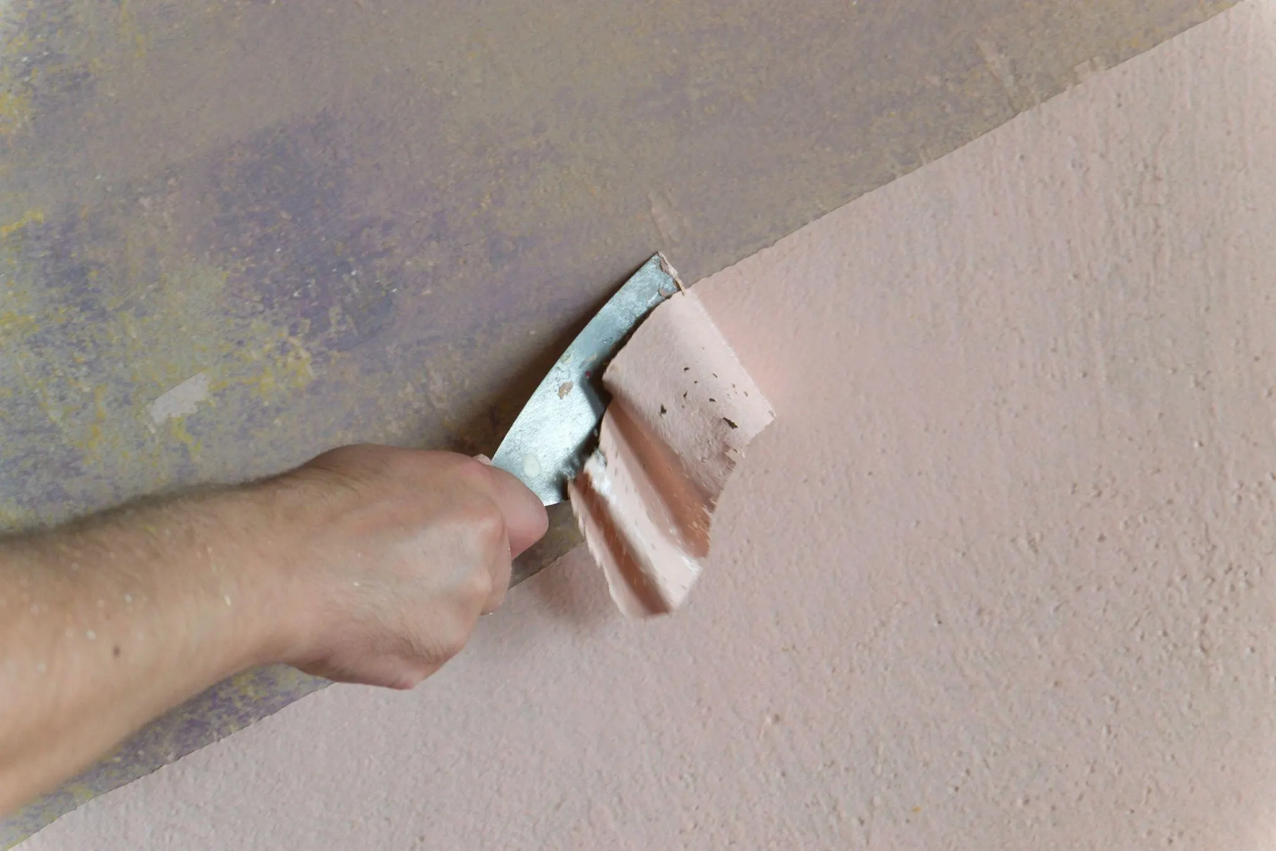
Looking through the camera, the putty knife at (578, 389) is about 46 cm away.
